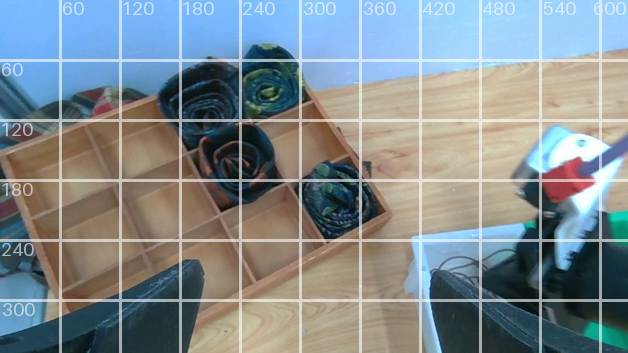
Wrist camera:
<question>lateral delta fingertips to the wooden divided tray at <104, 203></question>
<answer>Left by 24 cm</answer>
